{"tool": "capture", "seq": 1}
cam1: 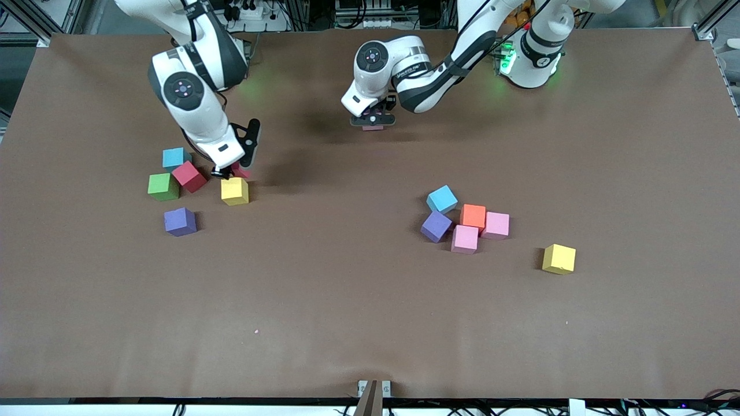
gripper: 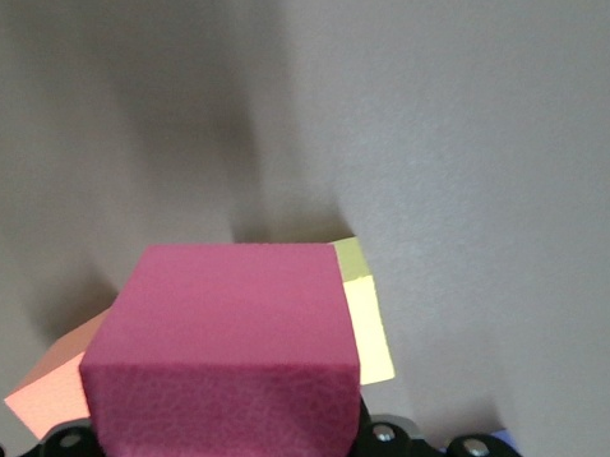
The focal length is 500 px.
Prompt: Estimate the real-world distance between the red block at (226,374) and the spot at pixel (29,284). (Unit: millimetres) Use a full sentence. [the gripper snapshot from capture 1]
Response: From the red block at (226,374) to the spot at pixel (29,284) it is 253 millimetres.

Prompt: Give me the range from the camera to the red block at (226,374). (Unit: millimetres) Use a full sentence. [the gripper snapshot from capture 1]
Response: The red block at (226,374) appears at a camera distance of 101 millimetres.

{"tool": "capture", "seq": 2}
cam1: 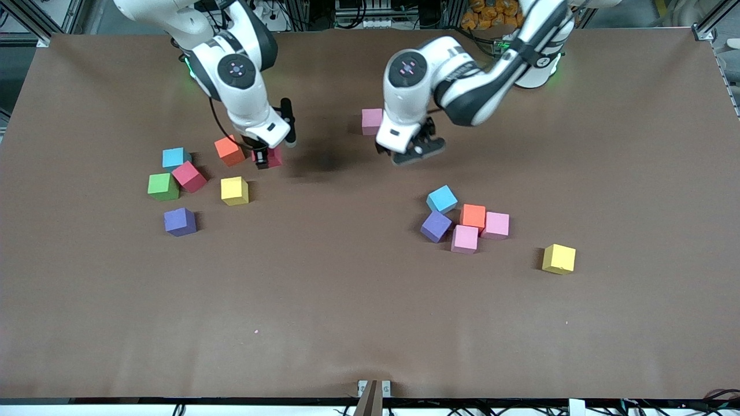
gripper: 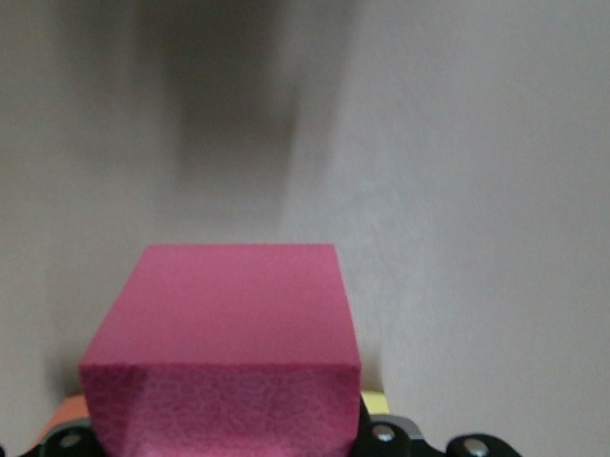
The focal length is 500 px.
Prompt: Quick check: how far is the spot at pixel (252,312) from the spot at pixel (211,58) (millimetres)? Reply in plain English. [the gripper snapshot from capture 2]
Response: Straight-line distance, the spot at pixel (252,312) to the spot at pixel (211,58): 173 millimetres.

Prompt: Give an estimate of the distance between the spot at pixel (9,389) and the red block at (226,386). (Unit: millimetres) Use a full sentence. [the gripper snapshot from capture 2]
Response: The distance from the spot at pixel (9,389) to the red block at (226,386) is 279 millimetres.

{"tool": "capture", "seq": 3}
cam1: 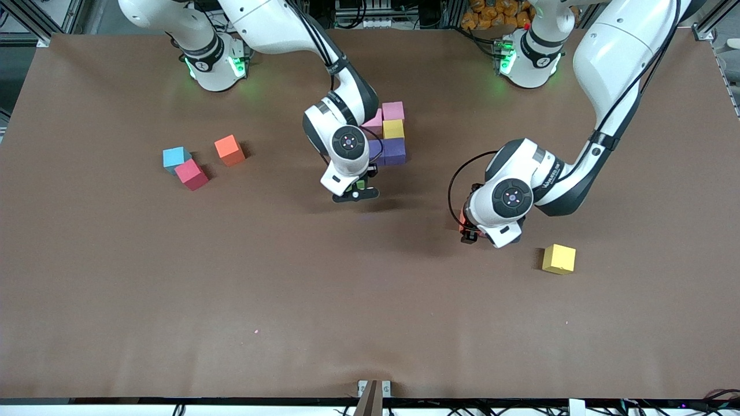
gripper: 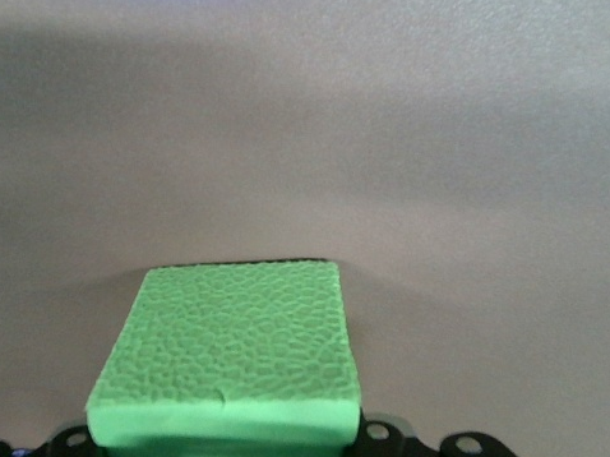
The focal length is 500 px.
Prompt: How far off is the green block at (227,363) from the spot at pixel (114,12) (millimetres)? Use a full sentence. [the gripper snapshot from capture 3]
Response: Measured point to point, the spot at pixel (114,12) and the green block at (227,363) are 97 millimetres apart.

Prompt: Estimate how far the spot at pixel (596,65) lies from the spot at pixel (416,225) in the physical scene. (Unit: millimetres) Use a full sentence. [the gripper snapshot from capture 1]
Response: The spot at pixel (416,225) and the spot at pixel (596,65) are 128 millimetres apart.

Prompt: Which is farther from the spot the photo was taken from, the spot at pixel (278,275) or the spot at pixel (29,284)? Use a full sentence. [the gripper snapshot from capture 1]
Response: Of the pair the spot at pixel (278,275) and the spot at pixel (29,284), the one farther out is the spot at pixel (29,284).

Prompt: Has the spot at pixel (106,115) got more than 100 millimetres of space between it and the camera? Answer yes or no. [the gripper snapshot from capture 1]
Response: yes

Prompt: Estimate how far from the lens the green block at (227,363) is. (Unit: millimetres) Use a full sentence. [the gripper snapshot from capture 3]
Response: The z-distance from the camera to the green block at (227,363) is 112 millimetres.

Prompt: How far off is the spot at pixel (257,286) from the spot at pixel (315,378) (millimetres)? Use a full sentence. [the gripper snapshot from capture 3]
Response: The real-world distance between the spot at pixel (315,378) and the spot at pixel (257,286) is approximately 42 millimetres.

